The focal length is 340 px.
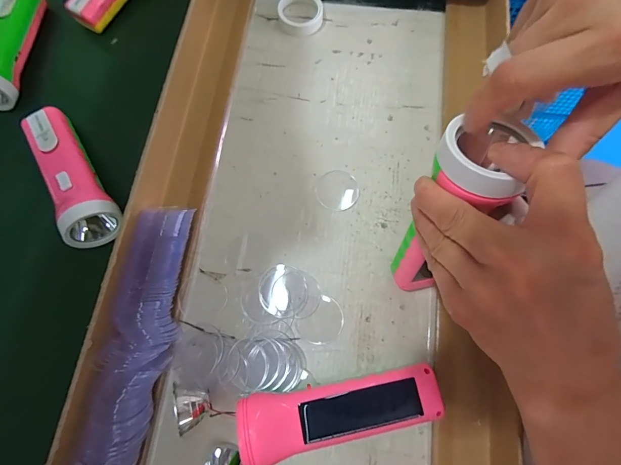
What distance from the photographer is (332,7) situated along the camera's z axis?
41.6 cm

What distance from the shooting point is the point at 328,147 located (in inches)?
14.31

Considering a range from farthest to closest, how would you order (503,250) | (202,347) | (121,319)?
(202,347), (121,319), (503,250)

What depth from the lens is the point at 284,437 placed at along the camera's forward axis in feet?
0.825

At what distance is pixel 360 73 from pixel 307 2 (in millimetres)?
117

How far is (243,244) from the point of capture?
33.3 cm

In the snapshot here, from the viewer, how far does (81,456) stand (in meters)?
0.247

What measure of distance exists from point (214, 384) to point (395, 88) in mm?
348

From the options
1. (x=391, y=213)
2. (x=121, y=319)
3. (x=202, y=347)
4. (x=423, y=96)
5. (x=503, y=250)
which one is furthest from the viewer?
(x=423, y=96)

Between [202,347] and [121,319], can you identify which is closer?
[121,319]

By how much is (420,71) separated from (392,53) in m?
0.040

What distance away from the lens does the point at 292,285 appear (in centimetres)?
32.3

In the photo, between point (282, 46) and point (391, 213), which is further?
point (282, 46)

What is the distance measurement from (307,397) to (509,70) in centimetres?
24.5

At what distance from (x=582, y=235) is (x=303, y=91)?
31.0cm

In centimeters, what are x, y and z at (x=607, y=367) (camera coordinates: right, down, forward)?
(14.1, 6.4, 16.3)

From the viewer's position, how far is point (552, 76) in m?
0.145

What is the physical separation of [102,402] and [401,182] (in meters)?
0.320

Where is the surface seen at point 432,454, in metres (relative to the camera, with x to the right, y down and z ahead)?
(0.100, 0.182, 0.282)

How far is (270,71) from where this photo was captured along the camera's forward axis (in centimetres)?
39.2

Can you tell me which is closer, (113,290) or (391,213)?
(113,290)

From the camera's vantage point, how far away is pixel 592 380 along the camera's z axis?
166mm

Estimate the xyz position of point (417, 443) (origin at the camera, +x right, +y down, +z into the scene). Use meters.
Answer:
(0.088, 0.175, 0.284)
